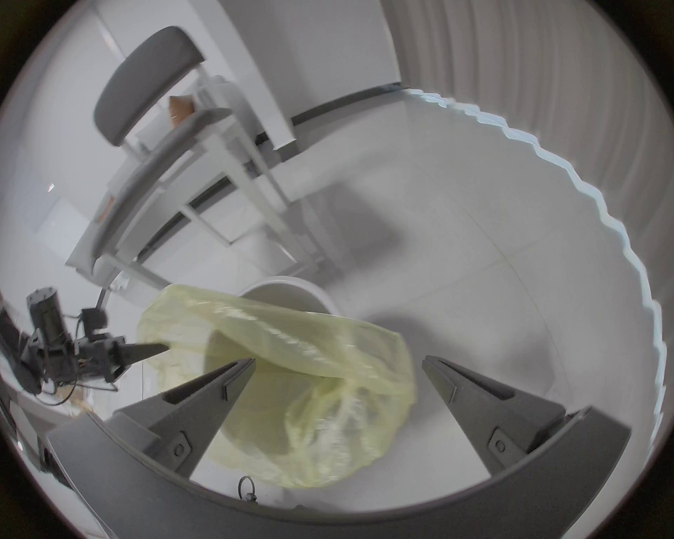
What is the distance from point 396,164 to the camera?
0.662 meters

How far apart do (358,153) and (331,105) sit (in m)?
1.046

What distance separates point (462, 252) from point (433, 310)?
0.578ft

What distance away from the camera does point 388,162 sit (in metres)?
0.683

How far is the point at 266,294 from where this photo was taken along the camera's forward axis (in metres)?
0.267

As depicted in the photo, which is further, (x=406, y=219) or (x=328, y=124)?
(x=328, y=124)

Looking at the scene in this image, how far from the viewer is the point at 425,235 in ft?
1.544

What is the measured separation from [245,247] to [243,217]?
226mm

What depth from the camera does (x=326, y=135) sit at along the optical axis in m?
1.023

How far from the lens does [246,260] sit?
66.0 cm

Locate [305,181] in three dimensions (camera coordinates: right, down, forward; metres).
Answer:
(-0.148, -0.415, 0.795)

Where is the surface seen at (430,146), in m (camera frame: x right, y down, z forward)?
(0.426, -0.562, 0.669)

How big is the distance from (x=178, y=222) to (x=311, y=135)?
51.48 inches

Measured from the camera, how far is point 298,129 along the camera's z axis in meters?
1.295

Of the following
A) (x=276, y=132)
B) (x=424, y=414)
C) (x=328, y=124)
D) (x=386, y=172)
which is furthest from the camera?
(x=328, y=124)

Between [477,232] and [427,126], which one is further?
[427,126]

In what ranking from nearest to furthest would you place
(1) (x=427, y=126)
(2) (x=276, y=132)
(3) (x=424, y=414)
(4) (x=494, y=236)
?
(3) (x=424, y=414), (4) (x=494, y=236), (1) (x=427, y=126), (2) (x=276, y=132)

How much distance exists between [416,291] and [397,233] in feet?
0.597

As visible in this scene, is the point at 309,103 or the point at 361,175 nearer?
the point at 361,175

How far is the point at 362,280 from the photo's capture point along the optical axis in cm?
46.8

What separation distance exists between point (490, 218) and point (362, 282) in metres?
0.432

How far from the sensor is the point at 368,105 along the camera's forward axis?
117.5cm

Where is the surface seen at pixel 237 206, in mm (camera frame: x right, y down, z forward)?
(-557, -356, 913)
